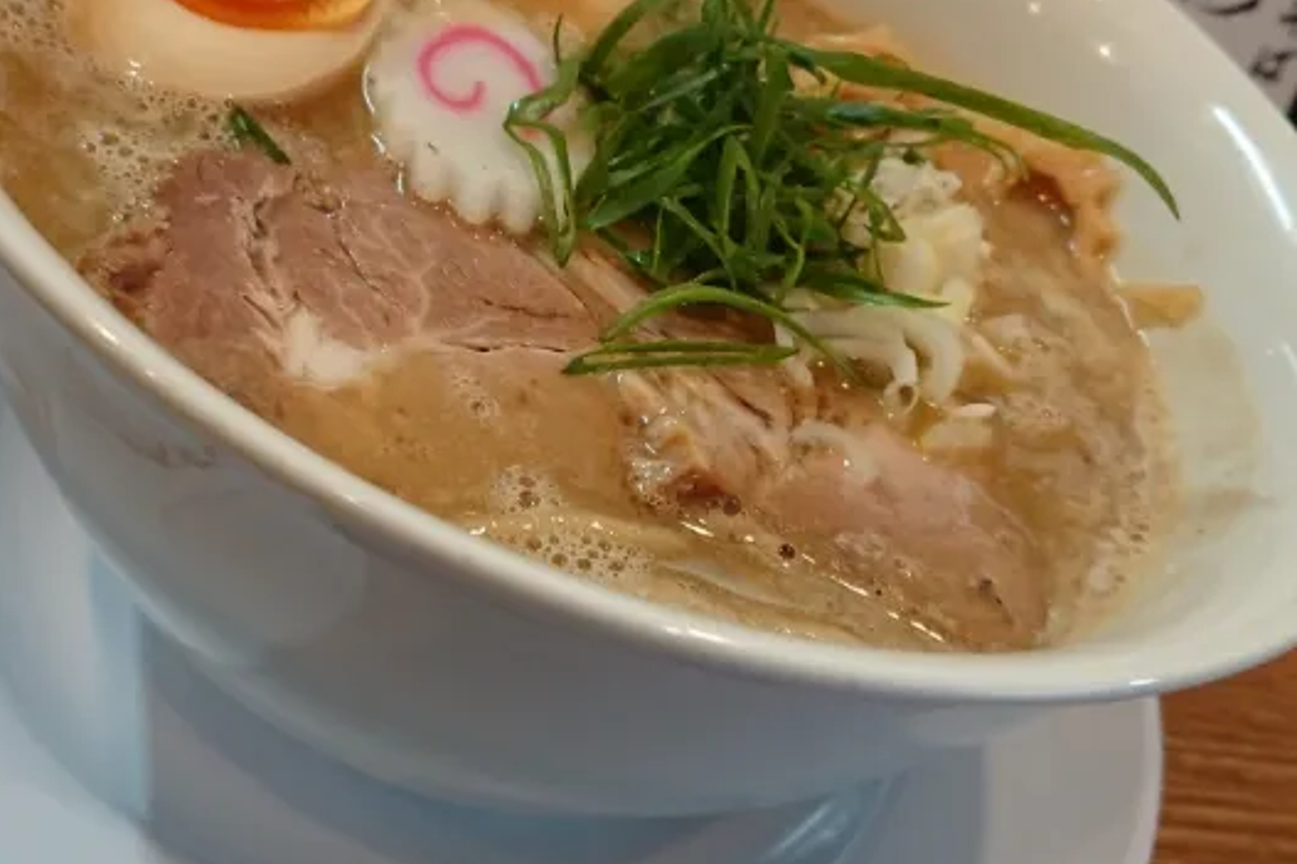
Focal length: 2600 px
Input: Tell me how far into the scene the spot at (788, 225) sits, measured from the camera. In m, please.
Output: 0.351 m, roughly.
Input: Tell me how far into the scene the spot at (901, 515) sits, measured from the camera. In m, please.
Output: 0.329 m, roughly.
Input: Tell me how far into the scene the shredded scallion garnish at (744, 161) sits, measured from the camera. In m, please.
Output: 0.347 m, roughly.
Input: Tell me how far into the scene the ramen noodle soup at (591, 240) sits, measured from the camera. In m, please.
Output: 0.353 m, roughly.
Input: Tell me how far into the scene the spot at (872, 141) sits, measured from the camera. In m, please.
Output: 0.369 m, roughly.
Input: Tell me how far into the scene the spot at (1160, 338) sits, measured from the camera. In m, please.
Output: 0.367 m, roughly.
